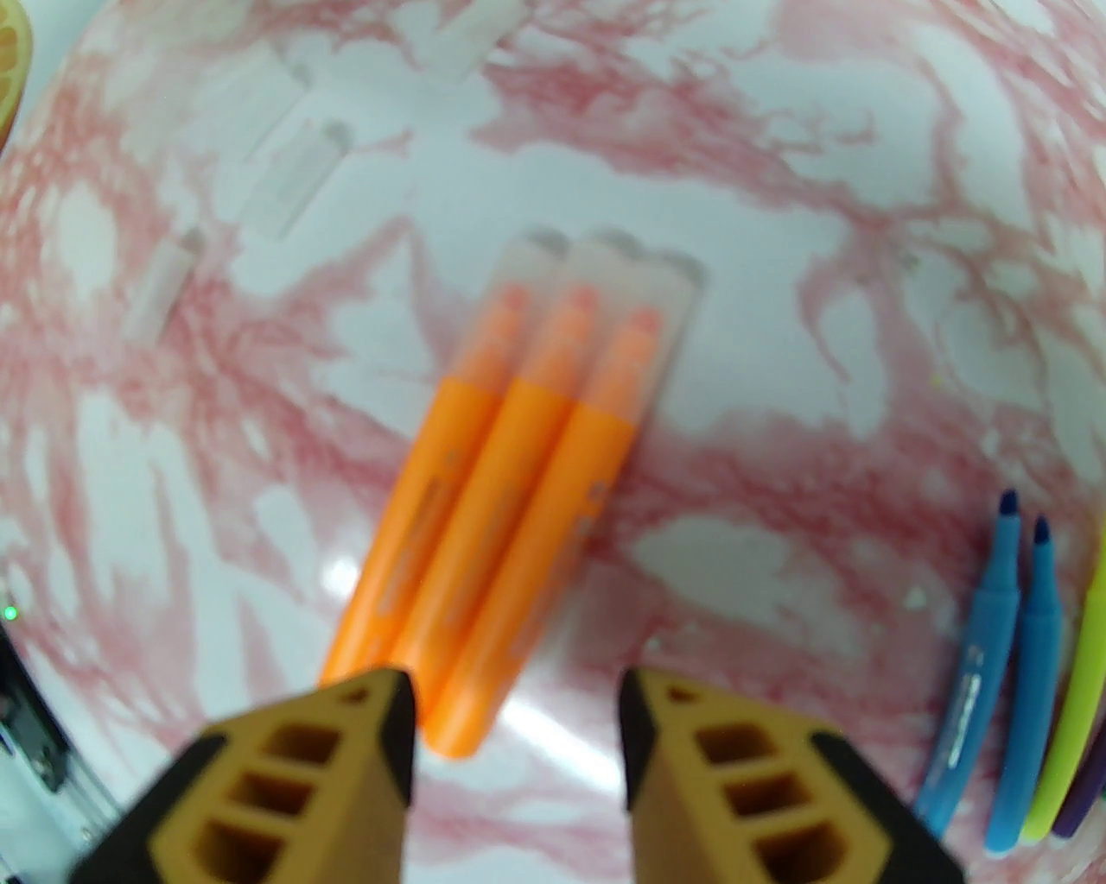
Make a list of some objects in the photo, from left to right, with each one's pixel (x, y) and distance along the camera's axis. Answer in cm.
1. orange highlighter: [459, 419]; 13.1 cm
2. clear plastic cap: [488, 356]; 13.5 cm
3. orange highlighter: [533, 574]; 12.2 cm
4. orange highlighter: [534, 412]; 12.6 cm
5. clear plastic cap: [590, 291]; 13.6 cm
6. clear plastic cap: [645, 335]; 13.0 cm

